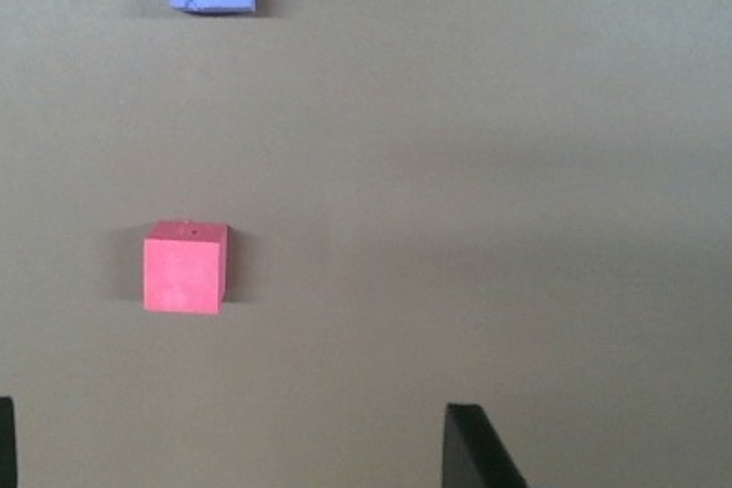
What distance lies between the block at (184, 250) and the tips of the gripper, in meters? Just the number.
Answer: 0.412
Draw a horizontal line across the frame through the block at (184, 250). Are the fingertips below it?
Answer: yes
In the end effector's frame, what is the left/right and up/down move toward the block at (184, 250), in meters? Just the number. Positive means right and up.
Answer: [-0.062, -0.037]
